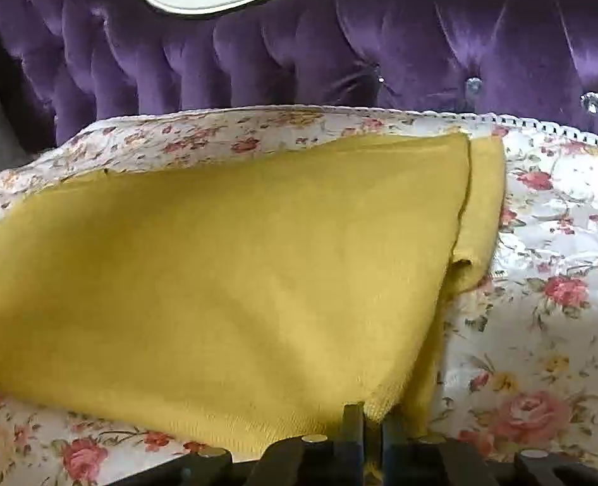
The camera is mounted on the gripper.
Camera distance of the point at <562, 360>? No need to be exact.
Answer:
~163mm.
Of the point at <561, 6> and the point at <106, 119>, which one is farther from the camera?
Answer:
The point at <106, 119>.
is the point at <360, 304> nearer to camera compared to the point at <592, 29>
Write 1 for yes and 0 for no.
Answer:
1
